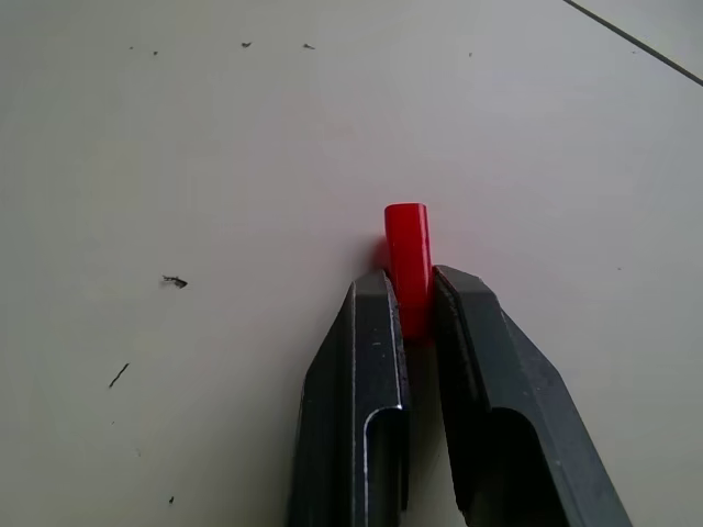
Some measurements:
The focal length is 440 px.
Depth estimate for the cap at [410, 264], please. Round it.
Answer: 10 cm
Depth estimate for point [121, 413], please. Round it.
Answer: 9 cm
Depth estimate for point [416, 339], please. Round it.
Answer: 9 cm
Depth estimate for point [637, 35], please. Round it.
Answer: 16 cm
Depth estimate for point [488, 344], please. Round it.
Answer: 7 cm
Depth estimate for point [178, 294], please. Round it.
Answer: 10 cm
